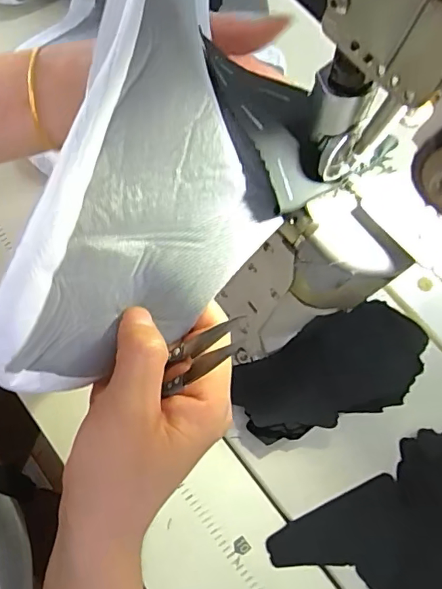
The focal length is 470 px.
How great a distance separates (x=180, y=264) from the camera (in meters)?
0.221

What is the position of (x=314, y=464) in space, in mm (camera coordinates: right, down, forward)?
(65, 135, 379)

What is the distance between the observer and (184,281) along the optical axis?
0.724 ft

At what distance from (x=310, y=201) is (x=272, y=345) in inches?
6.43

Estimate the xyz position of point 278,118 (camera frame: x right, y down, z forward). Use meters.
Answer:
(0.020, -0.076, 0.232)

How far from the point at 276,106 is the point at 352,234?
6.8 cm

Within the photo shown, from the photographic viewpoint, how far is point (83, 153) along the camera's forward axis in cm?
18.7

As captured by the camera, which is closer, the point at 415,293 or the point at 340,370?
the point at 340,370

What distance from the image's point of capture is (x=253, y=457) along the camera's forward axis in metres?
0.369

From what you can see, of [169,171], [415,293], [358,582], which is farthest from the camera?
[415,293]

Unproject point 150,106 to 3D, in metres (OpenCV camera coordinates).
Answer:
(-0.032, -0.075, 0.200)

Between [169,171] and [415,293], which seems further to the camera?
[415,293]

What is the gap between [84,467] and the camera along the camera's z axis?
0.623 feet

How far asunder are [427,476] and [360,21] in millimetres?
327

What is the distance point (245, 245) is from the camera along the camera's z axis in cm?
22.9

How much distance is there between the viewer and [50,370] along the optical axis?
20.2 cm

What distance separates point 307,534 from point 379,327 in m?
0.164

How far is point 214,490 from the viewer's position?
1.173 ft

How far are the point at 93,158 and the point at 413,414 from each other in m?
0.323

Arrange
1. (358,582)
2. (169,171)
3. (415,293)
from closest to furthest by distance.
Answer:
1. (169,171)
2. (358,582)
3. (415,293)

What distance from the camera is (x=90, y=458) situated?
0.622 ft

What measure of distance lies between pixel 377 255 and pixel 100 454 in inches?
6.03
